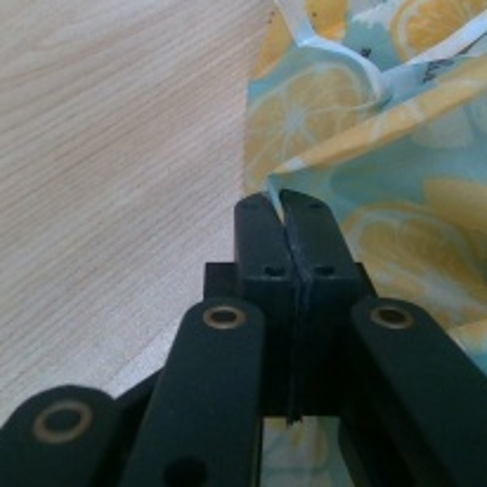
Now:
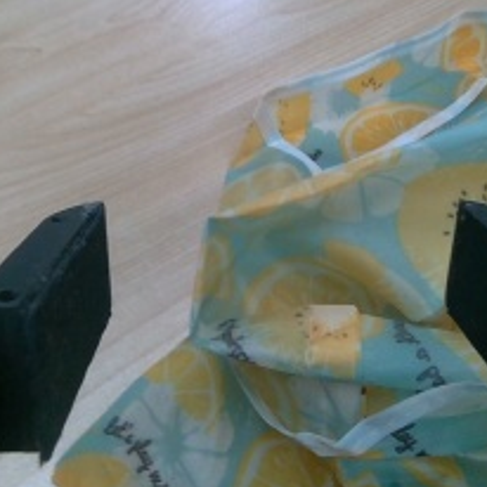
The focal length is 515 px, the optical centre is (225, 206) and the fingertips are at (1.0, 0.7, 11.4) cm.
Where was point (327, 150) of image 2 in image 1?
[376, 47]
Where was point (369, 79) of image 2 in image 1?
out of view
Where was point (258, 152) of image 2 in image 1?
[288, 54]
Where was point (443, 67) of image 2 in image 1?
out of view
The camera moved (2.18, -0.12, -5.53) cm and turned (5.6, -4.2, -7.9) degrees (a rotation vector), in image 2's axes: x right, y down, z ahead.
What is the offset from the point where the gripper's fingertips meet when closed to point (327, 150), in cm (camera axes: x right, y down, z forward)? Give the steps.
Same point in image 1: (376, 47)
Lens distortion: small
With the camera's turn undone = (376, 47) rotated by (-5.6, 4.2, 7.9) degrees = (431, 122)
Shift in x = 431 − 327 = 104 px
Pixels from centre = 431 − 225 = 206 px
Depth = (focal length × move right − pixels from centre × move ahead) / shift = (515 × 2.18 − 206 × (-5.53)) / 104 = (1122.7 − (-1139.18)) / 104 = 2261.88 / 104 = 21.7 cm
Right of the camera = (x − centre x) × depth / focal length = (327 − 225) × 21.7 / 515 = 4.3 cm
Down from the camera = (y − centre y) × depth / focal length = (150 − 206) × 21.7 / 515 = -2.4 cm
From the fingertips = (right, down, depth) − fingertips = (4.3, -2.4, 21.7) − (1.0, 0.7, 11.4) = (3.3, -3.1, 10.3) cm
Between the fingers? no
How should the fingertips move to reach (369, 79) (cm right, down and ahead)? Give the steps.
Same point in image 1: out of view, so can't triangulate
Depth ≈ 22.8 cm
Right of the camera = (x − centre x) × depth / focal length = (369 − 225) × 22.8 / 515 = 6.4 cm
Down from the camera = (y − centre y) × depth / focal length = (79 − 206) × 22.8 / 515 = -5.6 cm
From the fingertips = (right, down, depth) − fingertips = (6.4, -5.6, 22.8) − (1.0, 0.7, 11.4) = (5.4, -6.3, 11.4) cm
Between the fingers? no
